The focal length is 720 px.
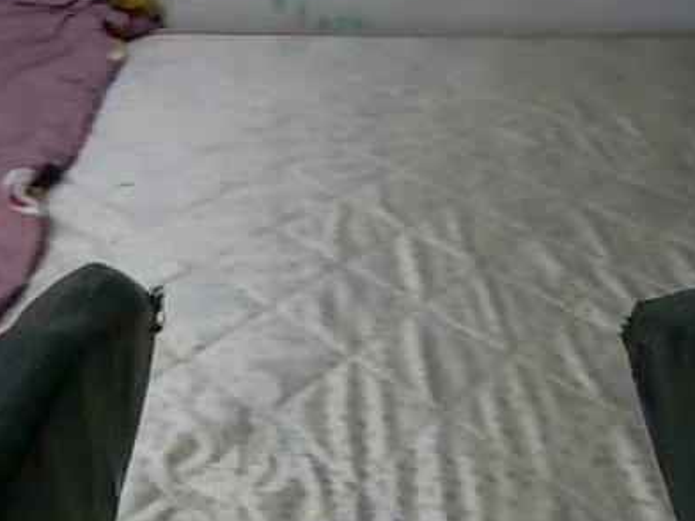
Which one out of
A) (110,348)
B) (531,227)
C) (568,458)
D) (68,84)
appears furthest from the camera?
(68,84)

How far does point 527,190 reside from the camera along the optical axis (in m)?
0.853

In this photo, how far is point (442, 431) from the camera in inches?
21.78

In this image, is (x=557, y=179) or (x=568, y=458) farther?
(x=557, y=179)

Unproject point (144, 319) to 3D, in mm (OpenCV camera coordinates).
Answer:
(-27, 8, 97)

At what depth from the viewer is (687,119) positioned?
1.018m

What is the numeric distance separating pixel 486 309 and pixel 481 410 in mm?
128

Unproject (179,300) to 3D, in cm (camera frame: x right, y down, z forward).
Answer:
(-15.7, 3.8, 67.2)

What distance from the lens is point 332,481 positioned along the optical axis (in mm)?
514

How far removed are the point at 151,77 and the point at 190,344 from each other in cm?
59.6

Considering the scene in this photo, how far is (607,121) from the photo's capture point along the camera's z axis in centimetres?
100.7

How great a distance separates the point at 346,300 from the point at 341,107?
0.425 meters

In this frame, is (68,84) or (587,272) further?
(68,84)

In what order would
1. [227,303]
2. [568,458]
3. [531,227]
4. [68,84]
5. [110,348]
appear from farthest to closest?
[68,84], [531,227], [227,303], [568,458], [110,348]

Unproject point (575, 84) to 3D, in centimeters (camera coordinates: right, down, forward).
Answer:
(34.2, -26.5, 110.4)

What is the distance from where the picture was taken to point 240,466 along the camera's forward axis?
0.522 m

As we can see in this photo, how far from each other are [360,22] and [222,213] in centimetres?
61.7

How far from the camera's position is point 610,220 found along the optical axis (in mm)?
806

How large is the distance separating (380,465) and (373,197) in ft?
1.220

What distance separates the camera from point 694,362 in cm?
8.7

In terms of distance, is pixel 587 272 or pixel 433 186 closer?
pixel 587 272

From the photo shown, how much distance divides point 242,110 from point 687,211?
57.8 cm

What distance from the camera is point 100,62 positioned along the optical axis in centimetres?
107.6
